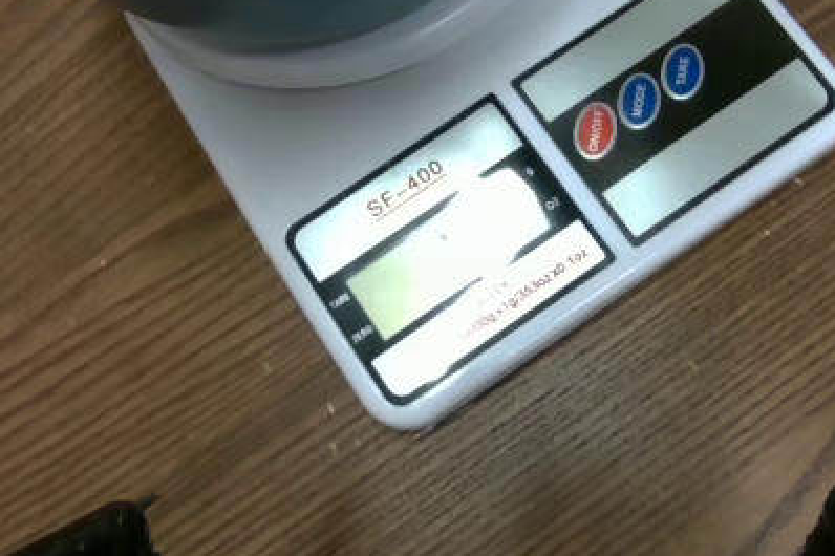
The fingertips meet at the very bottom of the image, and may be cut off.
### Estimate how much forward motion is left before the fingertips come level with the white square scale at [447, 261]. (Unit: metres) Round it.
0.09 m

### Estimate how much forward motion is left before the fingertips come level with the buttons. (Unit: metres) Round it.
0.11 m

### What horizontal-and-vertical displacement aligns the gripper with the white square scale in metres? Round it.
0.01 m left; 0.00 m up

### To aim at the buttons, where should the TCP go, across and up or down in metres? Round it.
0.04 m right; 0.04 m up

